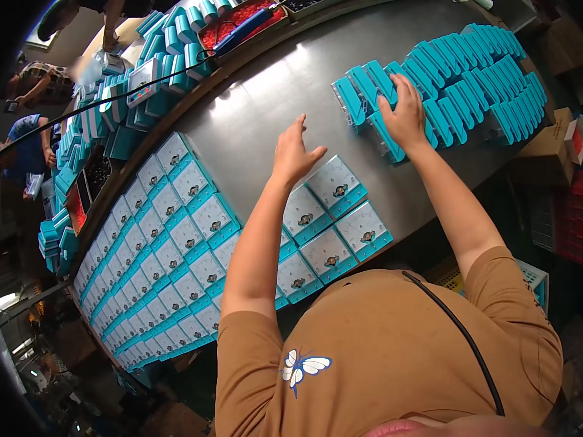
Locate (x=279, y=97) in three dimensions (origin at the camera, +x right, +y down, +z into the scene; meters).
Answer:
(-0.040, -0.321, 0.537)

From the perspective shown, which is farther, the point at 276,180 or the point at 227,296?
the point at 276,180

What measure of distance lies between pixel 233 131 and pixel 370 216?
16.67 inches

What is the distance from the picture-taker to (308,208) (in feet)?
1.699

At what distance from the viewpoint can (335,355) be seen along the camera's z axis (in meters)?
0.203

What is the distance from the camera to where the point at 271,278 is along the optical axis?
34.2 centimetres

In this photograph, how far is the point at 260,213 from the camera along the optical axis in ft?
1.157

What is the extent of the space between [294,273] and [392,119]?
0.407 metres

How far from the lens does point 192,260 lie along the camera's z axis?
1.949 feet

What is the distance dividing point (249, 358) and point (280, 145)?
1.131 feet

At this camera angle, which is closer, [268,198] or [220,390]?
[220,390]

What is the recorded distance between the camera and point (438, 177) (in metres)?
0.297

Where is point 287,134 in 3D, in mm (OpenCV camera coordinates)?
(-10, -154, 393)

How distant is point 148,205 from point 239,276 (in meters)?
0.487

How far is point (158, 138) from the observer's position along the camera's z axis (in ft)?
1.873

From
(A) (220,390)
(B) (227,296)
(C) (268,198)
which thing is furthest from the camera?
(C) (268,198)

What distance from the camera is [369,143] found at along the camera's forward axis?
524 mm

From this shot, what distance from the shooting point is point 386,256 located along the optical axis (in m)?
0.564

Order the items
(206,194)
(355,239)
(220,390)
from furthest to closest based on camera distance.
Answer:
(206,194) → (355,239) → (220,390)

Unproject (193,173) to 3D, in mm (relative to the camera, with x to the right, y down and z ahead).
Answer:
(-266, -122, 556)

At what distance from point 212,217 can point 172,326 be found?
0.448 meters

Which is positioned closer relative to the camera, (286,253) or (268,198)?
(268,198)

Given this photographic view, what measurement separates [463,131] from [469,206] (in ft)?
0.789
